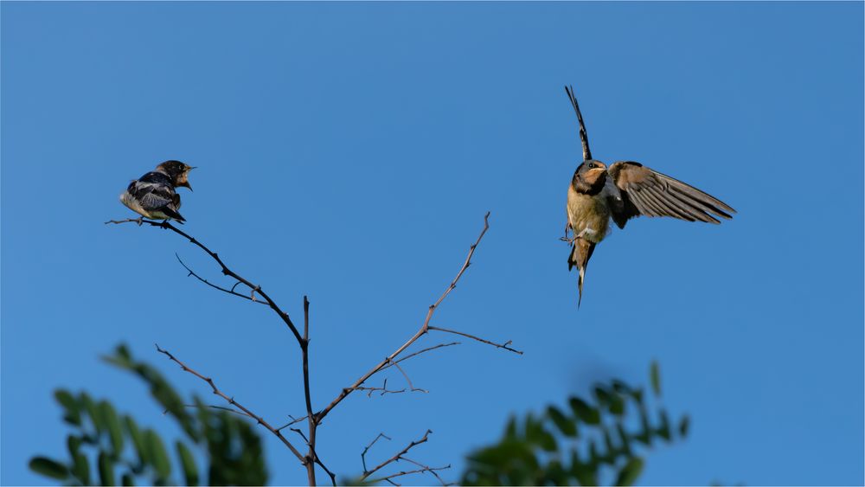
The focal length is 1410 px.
The distance from the camera to the thin twig located at (419,331) exceeds that to the green leaf located at (112,427) by 0.383 meters.
The real-world distance between the thin twig located at (419,331) and the green leaf located at (112,427) is approximately 0.439 meters.
